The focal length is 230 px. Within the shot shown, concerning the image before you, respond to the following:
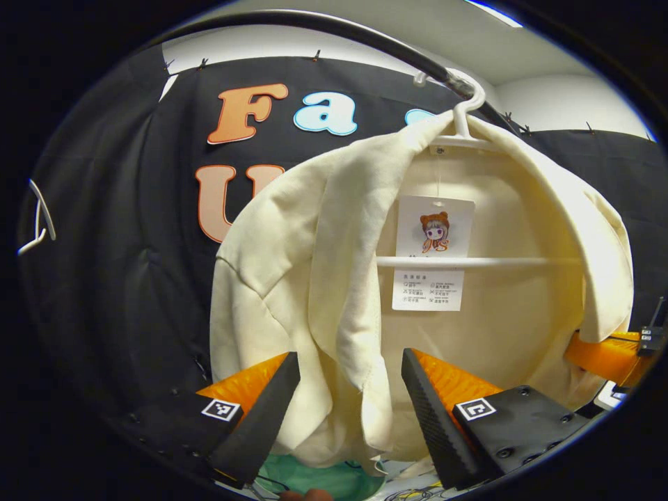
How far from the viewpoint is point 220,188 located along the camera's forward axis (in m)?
0.73

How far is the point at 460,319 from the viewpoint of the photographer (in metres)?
0.14

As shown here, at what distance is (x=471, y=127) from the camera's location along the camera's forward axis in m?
0.12

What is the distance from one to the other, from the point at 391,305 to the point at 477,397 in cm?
9.5

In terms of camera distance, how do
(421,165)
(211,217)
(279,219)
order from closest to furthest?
(421,165), (279,219), (211,217)

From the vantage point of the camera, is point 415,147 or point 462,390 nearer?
point 462,390

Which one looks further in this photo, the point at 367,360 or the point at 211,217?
the point at 211,217

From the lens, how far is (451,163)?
0.425 ft

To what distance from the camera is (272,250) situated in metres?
0.16

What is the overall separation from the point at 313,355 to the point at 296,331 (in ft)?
0.10

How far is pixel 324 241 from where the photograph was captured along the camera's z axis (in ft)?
0.48

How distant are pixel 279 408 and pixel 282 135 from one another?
0.88 metres

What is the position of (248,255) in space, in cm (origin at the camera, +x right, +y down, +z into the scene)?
(-6.2, 0.4, 15.4)

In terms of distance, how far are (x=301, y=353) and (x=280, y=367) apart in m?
0.05

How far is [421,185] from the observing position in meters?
0.14

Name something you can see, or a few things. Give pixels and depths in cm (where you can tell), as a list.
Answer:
- white hanger [463, 115]
- cream jacket [296, 279]: 16.9 cm
- black rail [352, 31]
- green hamper [317, 480]

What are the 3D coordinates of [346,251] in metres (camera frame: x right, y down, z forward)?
(0.008, 0.001, 0.132)

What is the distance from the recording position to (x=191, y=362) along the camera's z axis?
0.76 m
